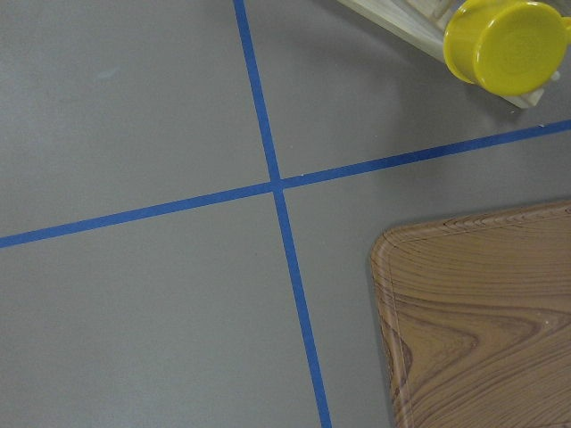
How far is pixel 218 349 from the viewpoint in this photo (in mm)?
409

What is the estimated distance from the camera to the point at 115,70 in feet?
1.338

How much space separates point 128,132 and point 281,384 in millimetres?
291

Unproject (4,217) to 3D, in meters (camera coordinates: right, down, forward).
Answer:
(-0.280, 0.001, 0.411)

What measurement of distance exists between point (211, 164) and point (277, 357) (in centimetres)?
20.0

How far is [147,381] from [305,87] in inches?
12.95

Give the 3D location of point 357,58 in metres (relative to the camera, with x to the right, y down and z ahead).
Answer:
(0.070, -0.154, 0.405)

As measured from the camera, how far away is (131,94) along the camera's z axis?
0.408m

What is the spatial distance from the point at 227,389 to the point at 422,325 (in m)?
0.200

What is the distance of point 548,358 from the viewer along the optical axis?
388mm

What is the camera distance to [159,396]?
41.0 centimetres

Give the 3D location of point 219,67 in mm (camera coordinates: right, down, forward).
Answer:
(-64, -146, 406)

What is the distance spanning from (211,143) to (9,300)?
0.840ft

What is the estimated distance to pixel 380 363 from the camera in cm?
40.6

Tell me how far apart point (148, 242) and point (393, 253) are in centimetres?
23.9

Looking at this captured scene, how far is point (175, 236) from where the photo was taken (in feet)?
1.342

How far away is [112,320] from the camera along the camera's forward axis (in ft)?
1.345

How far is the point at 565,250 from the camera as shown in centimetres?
38.9
